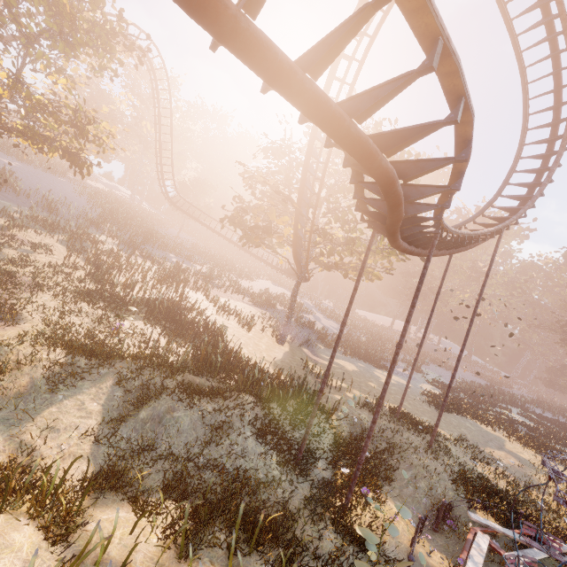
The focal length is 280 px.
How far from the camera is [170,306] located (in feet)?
65.7

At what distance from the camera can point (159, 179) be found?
37.7 meters

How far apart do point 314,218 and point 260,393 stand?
10756 mm

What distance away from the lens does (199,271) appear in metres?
31.7

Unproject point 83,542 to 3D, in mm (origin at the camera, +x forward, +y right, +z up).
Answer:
(5730, -4038, -5238)

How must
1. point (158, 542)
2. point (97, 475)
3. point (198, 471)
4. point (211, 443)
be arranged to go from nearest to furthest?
1. point (158, 542)
2. point (97, 475)
3. point (198, 471)
4. point (211, 443)

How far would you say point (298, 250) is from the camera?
2117 centimetres

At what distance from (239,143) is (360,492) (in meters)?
82.5

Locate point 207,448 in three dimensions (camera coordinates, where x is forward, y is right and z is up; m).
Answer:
(9.84, -2.63, -5.73)

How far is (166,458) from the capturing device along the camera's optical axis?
912cm

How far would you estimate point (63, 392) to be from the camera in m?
9.46

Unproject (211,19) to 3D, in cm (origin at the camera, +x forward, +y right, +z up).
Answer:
(275, -70, 255)

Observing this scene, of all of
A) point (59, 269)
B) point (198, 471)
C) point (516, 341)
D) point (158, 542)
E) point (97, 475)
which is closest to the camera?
point (158, 542)

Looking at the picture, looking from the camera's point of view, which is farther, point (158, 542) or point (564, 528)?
point (564, 528)

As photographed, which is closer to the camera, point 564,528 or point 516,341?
point 564,528

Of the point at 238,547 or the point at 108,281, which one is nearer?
the point at 238,547

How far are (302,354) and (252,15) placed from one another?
23377 millimetres

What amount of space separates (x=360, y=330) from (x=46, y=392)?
159ft

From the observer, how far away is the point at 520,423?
27109 millimetres

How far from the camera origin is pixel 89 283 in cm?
1789

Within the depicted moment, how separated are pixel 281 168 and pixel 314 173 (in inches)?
356

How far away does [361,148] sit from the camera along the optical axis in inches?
164

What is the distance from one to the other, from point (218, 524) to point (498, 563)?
9.31 m
